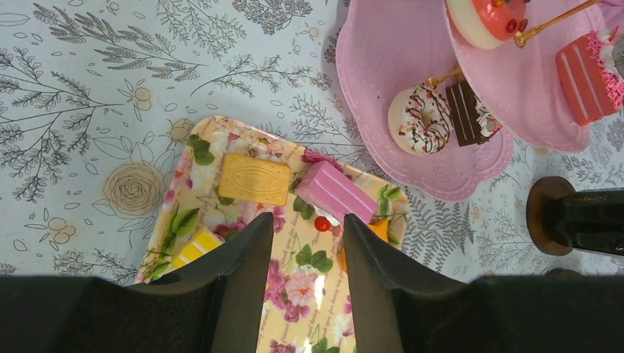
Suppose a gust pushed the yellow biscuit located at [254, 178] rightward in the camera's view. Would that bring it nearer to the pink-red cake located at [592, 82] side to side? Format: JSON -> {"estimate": "yes"}
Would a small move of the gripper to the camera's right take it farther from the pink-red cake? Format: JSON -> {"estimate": "no"}
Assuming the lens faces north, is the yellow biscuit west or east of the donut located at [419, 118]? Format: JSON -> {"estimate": "west"}
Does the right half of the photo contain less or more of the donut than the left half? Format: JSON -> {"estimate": "more"}
